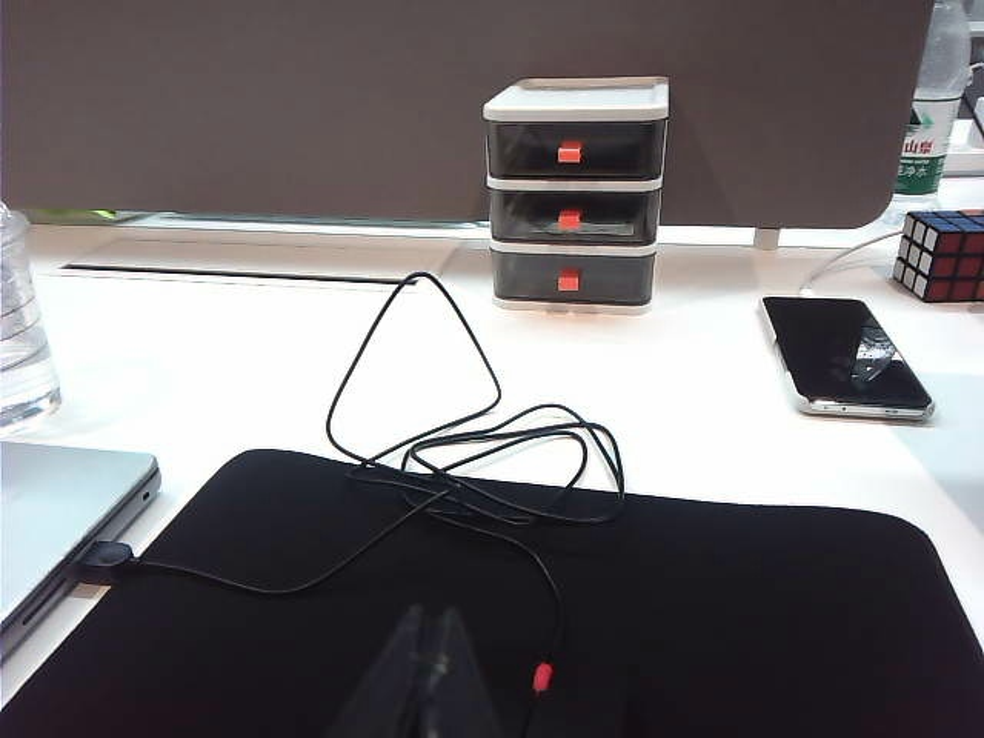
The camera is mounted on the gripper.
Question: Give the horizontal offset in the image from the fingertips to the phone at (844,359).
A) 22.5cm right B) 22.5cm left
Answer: A) 22.5cm right

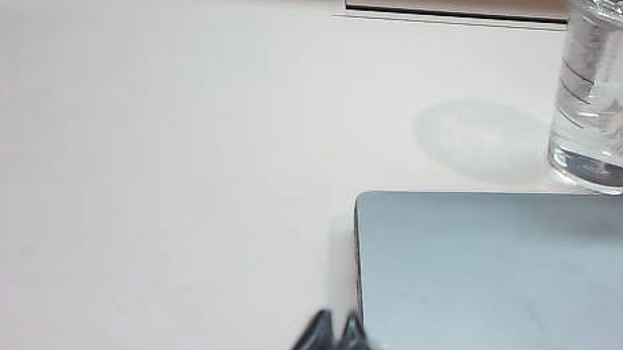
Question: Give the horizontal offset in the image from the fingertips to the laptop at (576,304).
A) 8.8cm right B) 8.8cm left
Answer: A) 8.8cm right

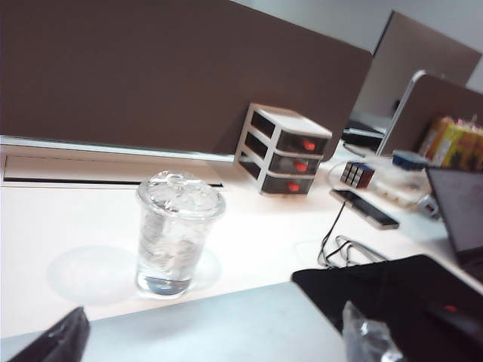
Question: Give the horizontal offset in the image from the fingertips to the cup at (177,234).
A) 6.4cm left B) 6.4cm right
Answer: A) 6.4cm left

